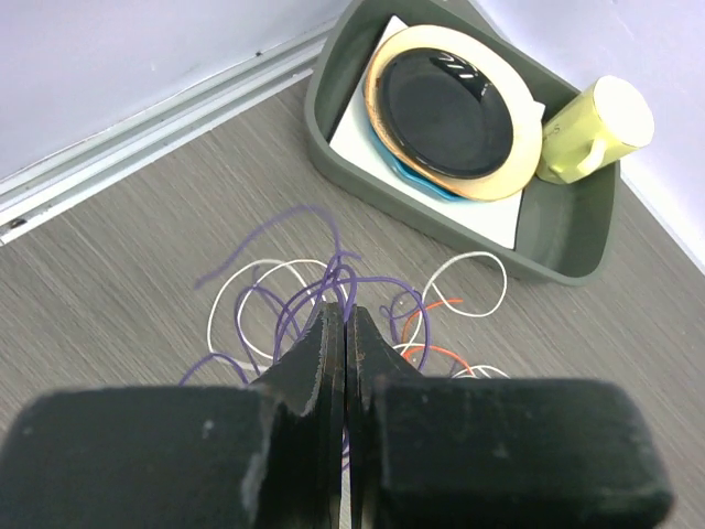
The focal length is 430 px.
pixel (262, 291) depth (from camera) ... 37.9 cm
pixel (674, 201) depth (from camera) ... 59.0 cm
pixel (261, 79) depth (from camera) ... 45.3 cm
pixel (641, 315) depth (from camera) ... 52.2 cm
